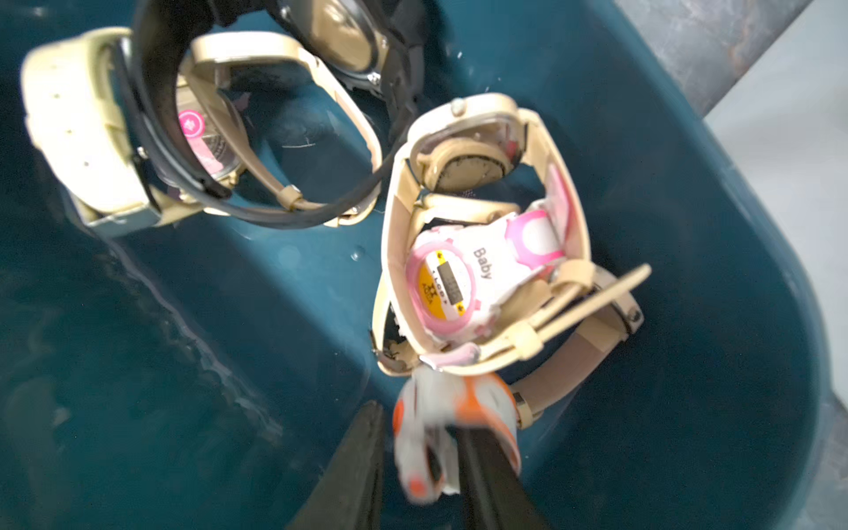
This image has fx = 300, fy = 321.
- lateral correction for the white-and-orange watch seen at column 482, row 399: Right
